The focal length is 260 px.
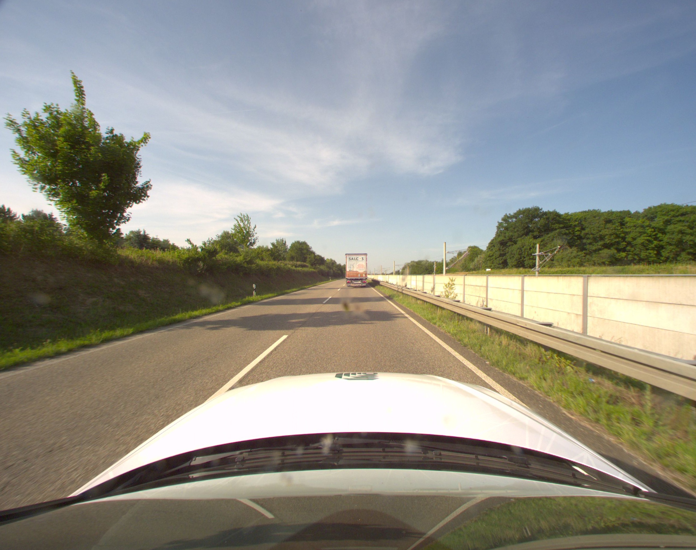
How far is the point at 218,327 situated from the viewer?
7.70 m

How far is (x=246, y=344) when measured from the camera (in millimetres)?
5756

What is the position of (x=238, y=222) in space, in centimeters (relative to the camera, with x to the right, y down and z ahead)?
(-1183, -521, 2687)

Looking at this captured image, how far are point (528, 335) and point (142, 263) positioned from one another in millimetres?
17646

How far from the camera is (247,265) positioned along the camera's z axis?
25.8 metres

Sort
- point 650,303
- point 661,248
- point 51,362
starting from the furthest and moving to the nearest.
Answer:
point 661,248 → point 650,303 → point 51,362

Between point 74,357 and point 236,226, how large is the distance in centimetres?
2366

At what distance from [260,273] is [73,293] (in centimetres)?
2095

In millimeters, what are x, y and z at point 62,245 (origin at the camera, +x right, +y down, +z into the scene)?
(-11887, -1130, 10657)

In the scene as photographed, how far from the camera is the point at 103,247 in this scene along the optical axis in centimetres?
1171

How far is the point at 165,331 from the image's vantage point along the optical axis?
711 cm

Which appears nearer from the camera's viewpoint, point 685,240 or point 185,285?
point 185,285

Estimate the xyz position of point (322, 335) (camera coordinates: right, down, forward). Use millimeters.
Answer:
(-764, 1560, 6612)

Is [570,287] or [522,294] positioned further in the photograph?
[522,294]

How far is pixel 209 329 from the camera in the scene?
7.61 meters

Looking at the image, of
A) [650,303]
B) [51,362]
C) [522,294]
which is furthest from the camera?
[522,294]

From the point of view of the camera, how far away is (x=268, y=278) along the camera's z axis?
3097 cm

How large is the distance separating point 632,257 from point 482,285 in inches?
3457

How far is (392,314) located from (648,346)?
10564mm

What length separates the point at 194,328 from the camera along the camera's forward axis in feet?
25.2

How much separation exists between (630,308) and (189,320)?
58.3 ft

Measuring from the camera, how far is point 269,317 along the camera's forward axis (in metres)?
9.60

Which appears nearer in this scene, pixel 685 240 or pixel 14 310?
pixel 14 310
